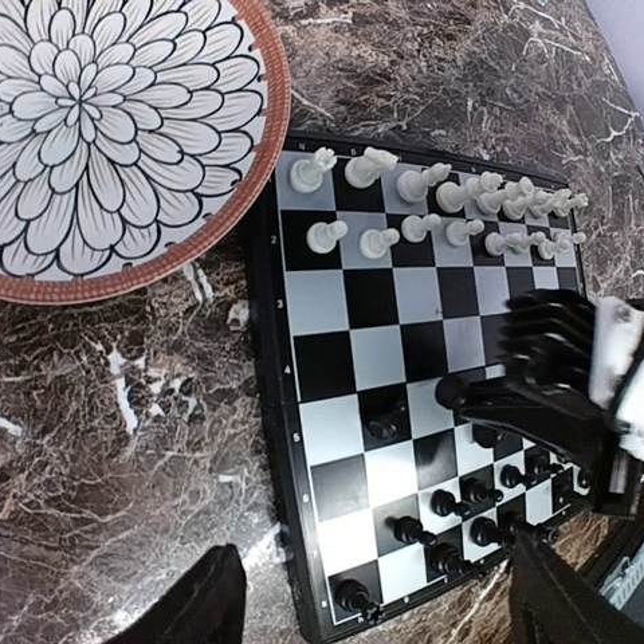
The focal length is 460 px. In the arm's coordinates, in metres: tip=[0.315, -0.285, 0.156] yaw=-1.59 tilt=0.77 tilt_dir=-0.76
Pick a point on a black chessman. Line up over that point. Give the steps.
Black chessman: at (409, 530)
Where the gripper would land: (217, 466)
Gap right in the image ≈ 0.099 m
Gap up in the image ≈ -0.043 m
Image right, in the arm's axes = (cos(yaw), sin(yaw)) = (cos(-1.59), sin(-1.59)) = (-0.019, -1.000)
Image up, in the arm's axes = (-sin(yaw), cos(yaw)) = (1.000, -0.019)
Move = gap right * image right + gap up * image up = 0.099 * (-0.019, -1.000) + (-0.043) * (1.000, -0.019) = (-0.045, -0.098) m
New position = tip + move = (0.315, -0.285) + (-0.045, -0.098) = (0.270, -0.383) m
Distance to move = sqrt((-0.045)^2 + (-0.098)^2) = 0.108 m
Lined up before moving (within 0.02 m)? 0.108 >= 0.02, so no
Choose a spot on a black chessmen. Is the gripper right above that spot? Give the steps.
Black chessmen: at (446, 503)
Where the gripper would land: (217, 466)
Gap right in the image ≈ 0.124 m
Gap up in the image ≈ -0.032 m
Image right, in the arm's axes = (cos(yaw), sin(yaw)) = (cos(-1.59), sin(-1.59)) = (-0.019, -1.000)
Image up, in the arm's axes = (-sin(yaw), cos(yaw)) = (1.000, -0.019)
Move = gap right * image right + gap up * image up = 0.124 * (-0.019, -1.000) + (-0.032) * (1.000, -0.019) = (-0.034, -0.123) m
New position = tip + move = (0.315, -0.285) + (-0.034, -0.123) = (0.281, -0.408) m
Distance to move = sqrt((-0.034)^2 + (-0.123)^2) = 0.128 m
Lined up (within 0.02 m)? 0.128 >= 0.02, so no
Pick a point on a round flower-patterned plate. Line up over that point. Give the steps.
Round flower-patterned plate: at (117, 126)
Where the gripper would land: (217, 466)
Gap right in the image ≈ -0.062 m
Gap up in the image ≈ 0.162 m
Image right, in the arm's axes = (cos(yaw), sin(yaw)) = (cos(-1.59), sin(-1.59)) = (-0.019, -1.000)
Image up, in the arm's axes = (-sin(yaw), cos(yaw)) = (1.000, -0.019)
Move = gap right * image right + gap up * image up = -0.062 * (-0.019, -1.000) + 0.162 * (1.000, -0.019) = (0.163, 0.059) m
New position = tip + move = (0.315, -0.285) + (0.163, 0.059) = (0.478, -0.226) m
Distance to move = sqrt(0.163^2 + 0.059^2) = 0.173 m
Lined up before moving (within 0.02 m)? 0.173 >= 0.02, so no
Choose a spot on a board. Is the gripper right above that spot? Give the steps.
Board: at (358, 334)
Where the gripper would land: (217, 466)
Gap right in the image ≈ 0.070 m
Gap up in the image ≈ 0.066 m
Image right, in the arm's axes = (cos(yaw), sin(yaw)) = (cos(-1.59), sin(-1.59)) = (-0.019, -1.000)
Image up, in the arm's axes = (-sin(yaw), cos(yaw)) = (1.000, -0.019)
Move = gap right * image right + gap up * image up = 0.070 * (-0.019, -1.000) + 0.066 * (1.000, -0.019) = (0.065, -0.071) m
New position = tip + move = (0.315, -0.285) + (0.065, -0.071) = (0.380, -0.356) m
Distance to move = sqrt(0.065^2 + (-0.071)^2) = 0.096 m
Lined up (within 0.02 m)? 0.096 >= 0.02, so no
